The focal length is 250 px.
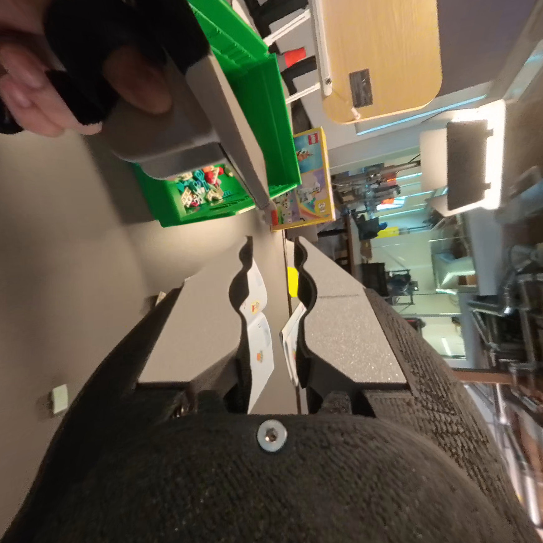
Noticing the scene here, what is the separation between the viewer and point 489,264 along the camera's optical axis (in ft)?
13.78

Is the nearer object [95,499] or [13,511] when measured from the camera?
[95,499]

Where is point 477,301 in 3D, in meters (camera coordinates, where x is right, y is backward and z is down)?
(3.889, -4.734, 0.559)

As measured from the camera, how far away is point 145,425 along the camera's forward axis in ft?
0.19

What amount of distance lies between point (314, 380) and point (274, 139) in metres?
0.46

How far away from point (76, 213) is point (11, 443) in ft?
0.53

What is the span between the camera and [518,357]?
4214 millimetres

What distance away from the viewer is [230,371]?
72mm

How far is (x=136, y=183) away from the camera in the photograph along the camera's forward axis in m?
0.26

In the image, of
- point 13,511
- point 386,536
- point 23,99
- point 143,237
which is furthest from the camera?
point 143,237

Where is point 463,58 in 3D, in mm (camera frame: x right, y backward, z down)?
(1253, -1567, -1395)

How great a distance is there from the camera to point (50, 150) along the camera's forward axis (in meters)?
0.20

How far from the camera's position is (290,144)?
445 mm

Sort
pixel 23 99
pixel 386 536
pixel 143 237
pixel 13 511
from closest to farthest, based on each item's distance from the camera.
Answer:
pixel 386 536
pixel 23 99
pixel 13 511
pixel 143 237

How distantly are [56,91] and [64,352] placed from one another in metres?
0.17

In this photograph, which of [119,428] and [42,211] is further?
[42,211]

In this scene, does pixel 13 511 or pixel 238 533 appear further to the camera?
pixel 13 511

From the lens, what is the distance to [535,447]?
4202 millimetres

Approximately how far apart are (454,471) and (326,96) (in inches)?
24.45

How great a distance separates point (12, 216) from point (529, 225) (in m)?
5.68

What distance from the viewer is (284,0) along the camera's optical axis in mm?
1288

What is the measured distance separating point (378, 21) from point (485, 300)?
221.92 inches

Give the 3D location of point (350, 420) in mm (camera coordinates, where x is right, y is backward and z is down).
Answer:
(17, -54, 31)
